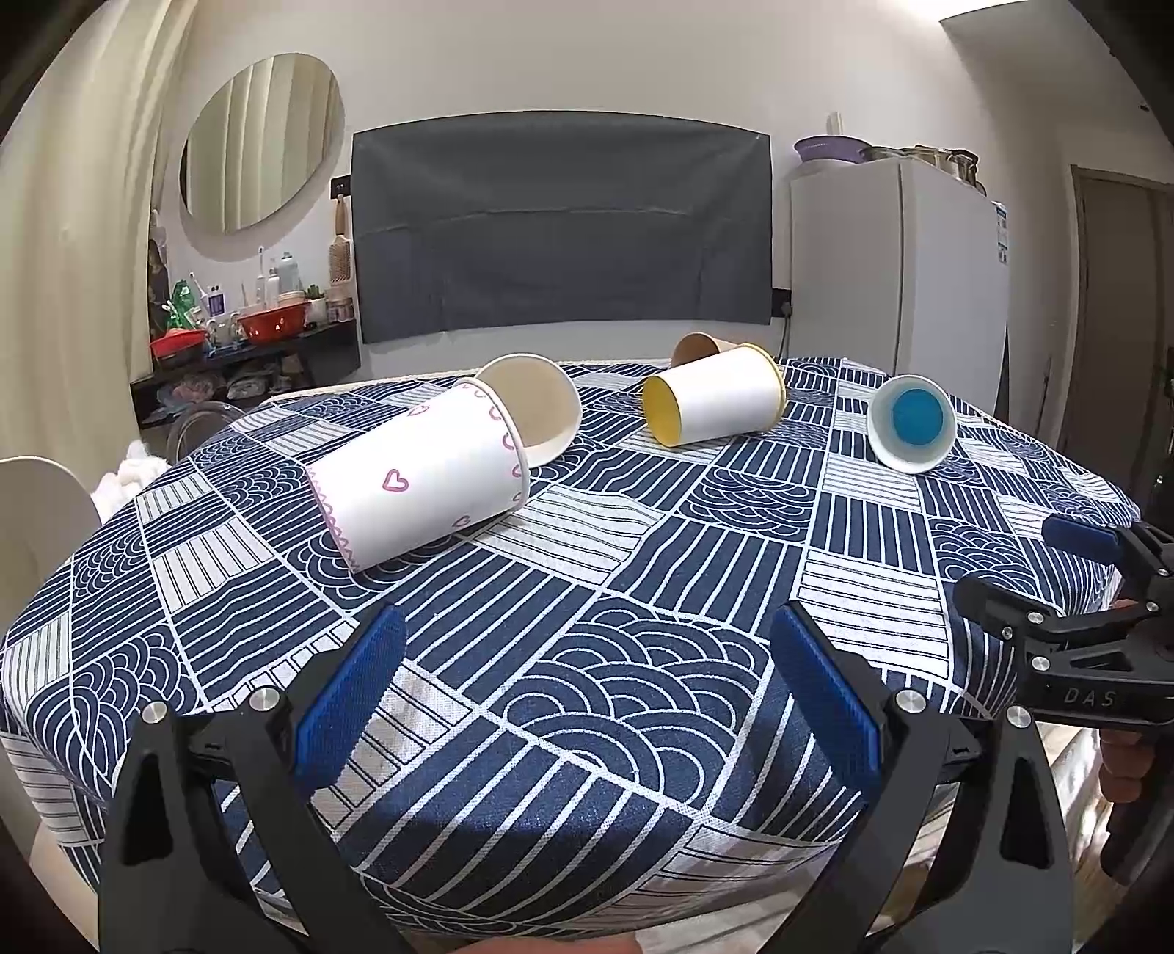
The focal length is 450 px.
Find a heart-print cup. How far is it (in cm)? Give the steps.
Pixel: (446, 465)
Opposite edges: (397, 416), (445, 535)
Size in pixels = sqrt((445 - 397)^2 + (535 - 416)^2) = 128 px
Real size ≈ 5.7 cm
Distance = focal length * real size / size in pixels = 450 * 5.7 / 128 = 20.0 cm
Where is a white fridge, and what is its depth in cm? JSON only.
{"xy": [899, 253], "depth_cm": 72.8}
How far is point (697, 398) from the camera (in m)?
0.299
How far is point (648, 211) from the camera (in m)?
1.037
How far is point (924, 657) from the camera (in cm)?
12.6
